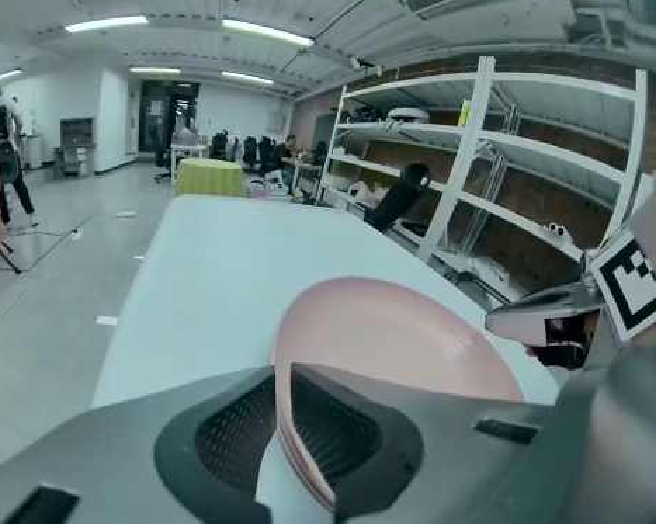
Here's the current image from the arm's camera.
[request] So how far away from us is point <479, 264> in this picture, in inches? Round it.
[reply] Roughly 54in
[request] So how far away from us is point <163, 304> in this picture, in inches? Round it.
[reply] Roughly 8in
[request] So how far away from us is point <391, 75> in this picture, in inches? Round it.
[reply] Roughly 101in
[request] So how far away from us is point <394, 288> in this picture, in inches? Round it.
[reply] Roughly 9in
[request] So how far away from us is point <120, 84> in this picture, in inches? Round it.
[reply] Roughly 98in
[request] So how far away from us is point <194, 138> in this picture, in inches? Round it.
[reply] Roughly 119in
